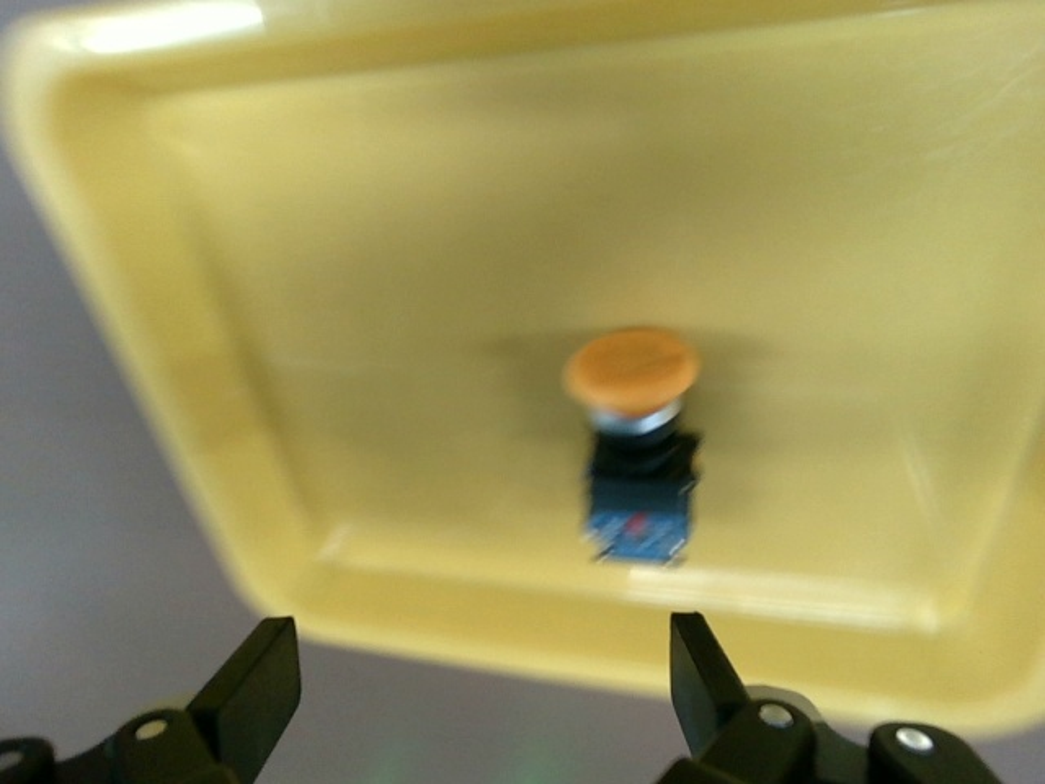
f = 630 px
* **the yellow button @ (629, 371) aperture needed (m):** 0.041
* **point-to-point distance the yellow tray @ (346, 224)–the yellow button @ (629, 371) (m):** 0.107
